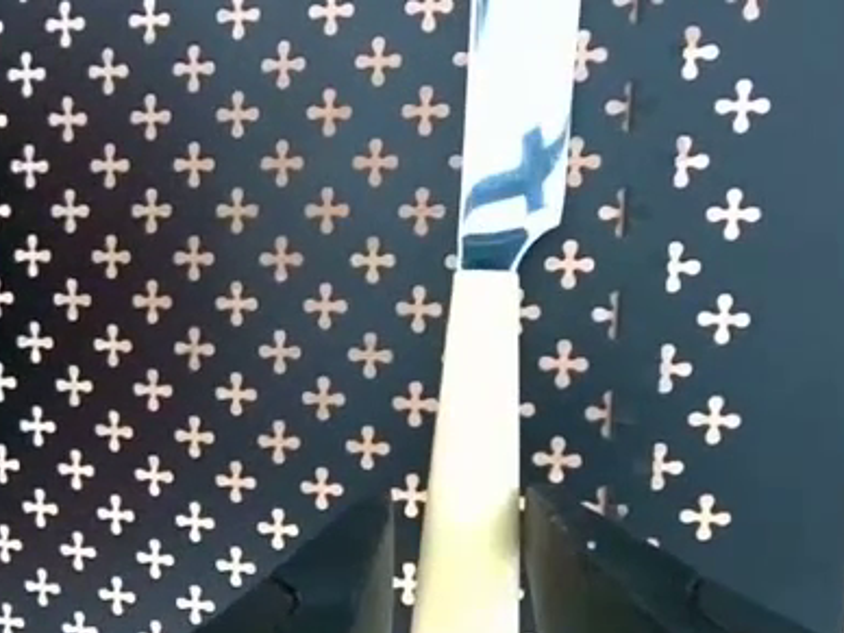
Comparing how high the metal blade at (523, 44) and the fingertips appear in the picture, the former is higher.
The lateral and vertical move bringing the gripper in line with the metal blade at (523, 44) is 1 centimeter right and 7 centimeters up.
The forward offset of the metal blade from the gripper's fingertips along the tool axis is 3 centimeters.
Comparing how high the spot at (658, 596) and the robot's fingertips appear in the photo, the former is lower.
